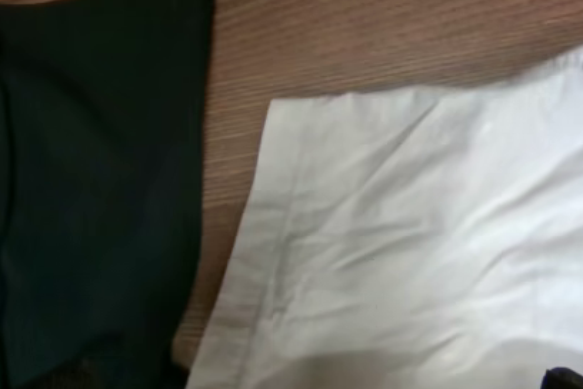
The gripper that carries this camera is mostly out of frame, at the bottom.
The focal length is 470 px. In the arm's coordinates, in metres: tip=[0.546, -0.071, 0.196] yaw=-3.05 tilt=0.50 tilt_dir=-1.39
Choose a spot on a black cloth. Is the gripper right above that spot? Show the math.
Black cloth: at (35, 102)
Where the gripper would land: (333, 288)
Error right in the picture ≈ -0.187 m
Error up in the picture ≈ 0.115 m
Picture right, in the arm's axes = (cos(yaw), sin(yaw)) = (cos(-3.05), sin(-3.05)) = (-0.996, -0.091)
Picture up, in the arm's axes = (-sin(yaw), cos(yaw)) = (0.091, -0.996)
Move = error right · picture right + error up · picture up = -0.187 · (-0.996, -0.091) + 0.115 · (0.091, -0.996) = (0.197, -0.098) m
New position = tip + move = (0.546, -0.071) + (0.197, -0.098) = (0.743, -0.169) m
Distance to move = √(0.197² + (-0.098)²) = 0.220 m
Lined up (within 0.02 m)? 0.220 ≥ 0.02, so no
